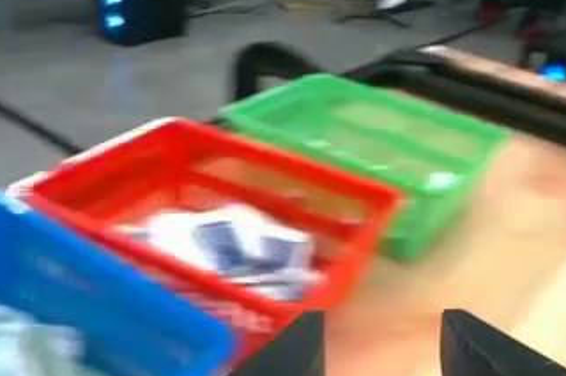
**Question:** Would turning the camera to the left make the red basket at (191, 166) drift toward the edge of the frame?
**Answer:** no

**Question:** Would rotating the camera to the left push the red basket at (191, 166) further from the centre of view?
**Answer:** no

